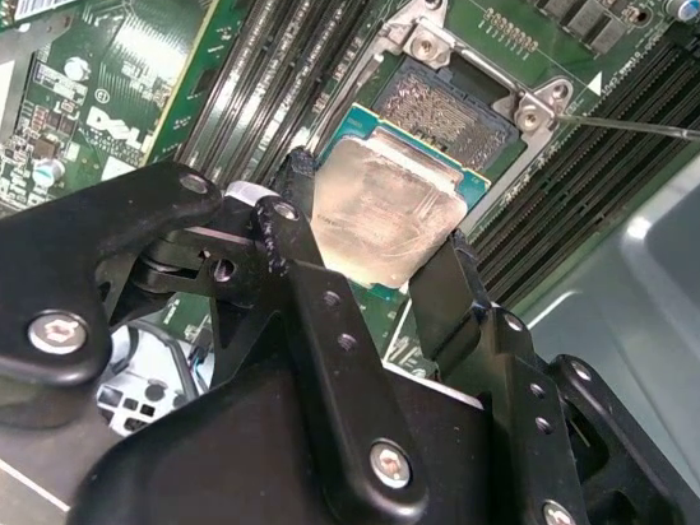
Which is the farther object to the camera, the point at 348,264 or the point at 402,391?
the point at 348,264

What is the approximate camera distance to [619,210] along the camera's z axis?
0.206 meters

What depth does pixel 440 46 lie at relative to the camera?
163mm

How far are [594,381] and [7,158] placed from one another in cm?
21.5

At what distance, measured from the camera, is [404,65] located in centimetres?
16.9

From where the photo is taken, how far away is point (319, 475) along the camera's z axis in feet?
0.208

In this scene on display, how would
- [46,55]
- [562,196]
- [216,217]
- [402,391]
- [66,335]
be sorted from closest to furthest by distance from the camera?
1. [66,335]
2. [402,391]
3. [216,217]
4. [46,55]
5. [562,196]

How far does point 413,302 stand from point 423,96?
74 millimetres

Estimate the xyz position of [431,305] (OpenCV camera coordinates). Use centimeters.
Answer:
(2.3, 1.2, 14.3)

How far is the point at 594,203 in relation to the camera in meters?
0.204

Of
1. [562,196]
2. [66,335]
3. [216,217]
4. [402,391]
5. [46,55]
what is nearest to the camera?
[66,335]

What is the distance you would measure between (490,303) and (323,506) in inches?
3.16

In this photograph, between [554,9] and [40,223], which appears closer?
[40,223]

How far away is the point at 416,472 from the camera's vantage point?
0.210 feet

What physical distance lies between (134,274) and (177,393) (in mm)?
223

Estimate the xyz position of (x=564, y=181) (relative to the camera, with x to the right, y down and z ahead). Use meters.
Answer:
(0.083, -0.032, 0.197)

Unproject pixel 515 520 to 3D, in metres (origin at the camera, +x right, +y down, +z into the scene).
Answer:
(0.022, 0.034, 0.067)

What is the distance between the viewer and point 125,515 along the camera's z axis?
50 mm

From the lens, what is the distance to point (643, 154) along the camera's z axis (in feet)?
0.622

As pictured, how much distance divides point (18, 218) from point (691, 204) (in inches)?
8.54

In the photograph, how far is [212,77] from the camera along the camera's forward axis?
0.165 meters

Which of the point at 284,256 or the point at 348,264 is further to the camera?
the point at 348,264
